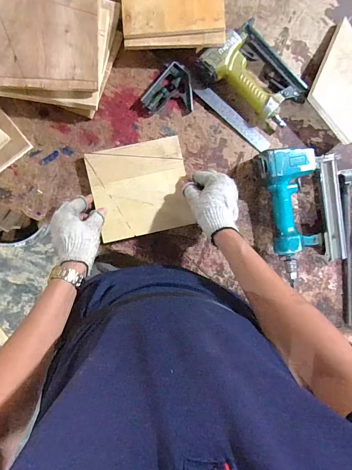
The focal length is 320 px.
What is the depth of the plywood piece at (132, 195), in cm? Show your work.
Edges: (91, 192), (185, 170)
Physical span ~ 17.7 cm
Span in the image = sqrt((185 - 91)**2 + (192 - 170)**2) = 97 px
Distance = focal length * physical span / span in the image = 320 * 17.7 / 97 = 58.4 cm
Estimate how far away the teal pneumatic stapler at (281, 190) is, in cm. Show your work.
Edges: (267, 149), (293, 286)
Physical span ~ 26.1 cm
Span in the image = sqrt((293 - 267)**2 + (286 - 149)**2) = 139 px
Distance = focal length * physical span / span in the image = 320 * 26.1 / 139 = 60.1 cm
